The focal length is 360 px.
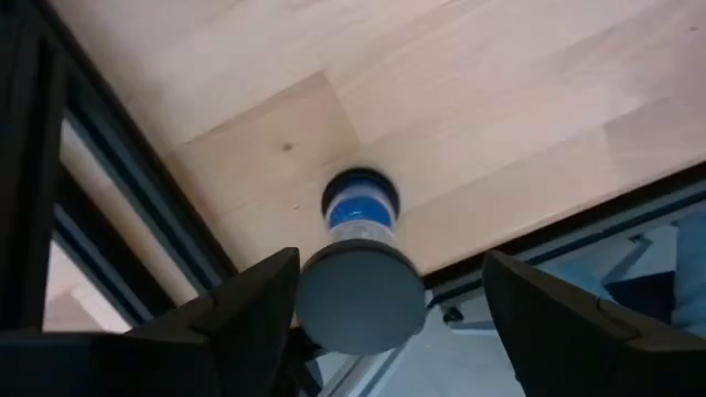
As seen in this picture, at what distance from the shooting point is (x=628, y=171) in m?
0.210

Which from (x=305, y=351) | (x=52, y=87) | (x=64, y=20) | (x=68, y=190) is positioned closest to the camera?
(x=52, y=87)

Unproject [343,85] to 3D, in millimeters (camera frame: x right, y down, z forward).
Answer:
(-7, -63, 192)

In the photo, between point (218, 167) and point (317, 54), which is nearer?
point (317, 54)

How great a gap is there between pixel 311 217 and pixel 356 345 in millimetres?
104

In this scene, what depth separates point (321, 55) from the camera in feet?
0.613

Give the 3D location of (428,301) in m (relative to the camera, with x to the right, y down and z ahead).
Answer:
(0.049, 0.067, 0.240)

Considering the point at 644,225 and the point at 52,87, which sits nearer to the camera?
the point at 52,87

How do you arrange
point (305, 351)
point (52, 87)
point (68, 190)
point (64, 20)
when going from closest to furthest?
point (52, 87)
point (64, 20)
point (68, 190)
point (305, 351)

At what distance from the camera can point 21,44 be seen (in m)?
0.156

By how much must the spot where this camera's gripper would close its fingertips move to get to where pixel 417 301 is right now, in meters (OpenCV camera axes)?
(0.011, 0.016, 0.015)

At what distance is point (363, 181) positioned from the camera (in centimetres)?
20.4

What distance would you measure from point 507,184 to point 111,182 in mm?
236

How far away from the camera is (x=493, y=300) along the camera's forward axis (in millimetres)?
98

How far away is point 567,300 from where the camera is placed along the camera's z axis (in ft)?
0.235

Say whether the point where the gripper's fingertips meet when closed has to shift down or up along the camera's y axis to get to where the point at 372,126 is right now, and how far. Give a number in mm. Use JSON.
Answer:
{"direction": "up", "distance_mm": 61}

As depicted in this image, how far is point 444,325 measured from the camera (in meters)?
0.248

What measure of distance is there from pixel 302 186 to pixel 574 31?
6.59 inches

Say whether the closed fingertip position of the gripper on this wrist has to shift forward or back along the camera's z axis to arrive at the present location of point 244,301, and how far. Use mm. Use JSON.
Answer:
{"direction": "back", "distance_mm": 39}

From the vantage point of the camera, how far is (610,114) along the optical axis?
0.198 meters

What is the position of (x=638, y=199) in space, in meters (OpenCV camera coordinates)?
(0.171, -0.002, 0.214)

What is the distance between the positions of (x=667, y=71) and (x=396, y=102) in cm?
14.6

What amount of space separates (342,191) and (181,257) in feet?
0.343

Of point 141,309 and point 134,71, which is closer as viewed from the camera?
point 134,71

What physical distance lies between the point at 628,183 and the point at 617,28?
0.295 ft

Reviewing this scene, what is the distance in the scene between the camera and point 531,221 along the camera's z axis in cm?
22.2

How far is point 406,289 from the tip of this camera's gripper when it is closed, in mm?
19
